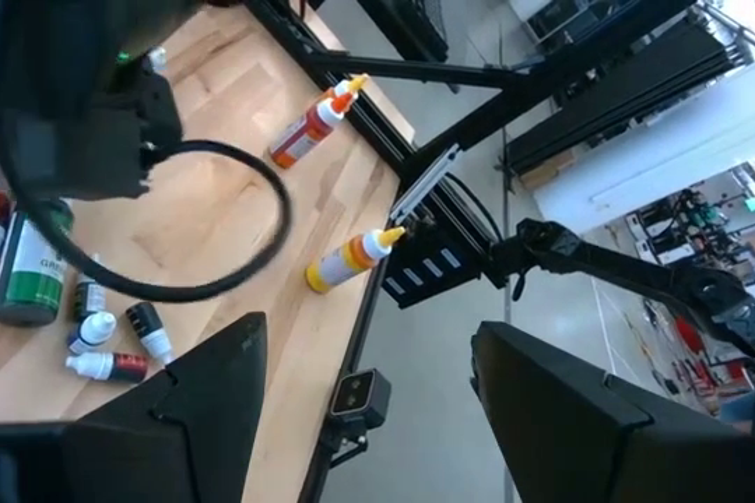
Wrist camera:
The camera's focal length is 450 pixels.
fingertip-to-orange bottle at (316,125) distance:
40.2 centimeters
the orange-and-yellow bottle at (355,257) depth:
44.1 centimeters
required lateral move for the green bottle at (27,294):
Left
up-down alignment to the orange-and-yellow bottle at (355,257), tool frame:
Down by 9.5 centimeters
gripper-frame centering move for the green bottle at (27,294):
Left by 18.7 centimeters; down by 5.2 centimeters
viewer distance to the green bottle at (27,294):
25.8 centimeters
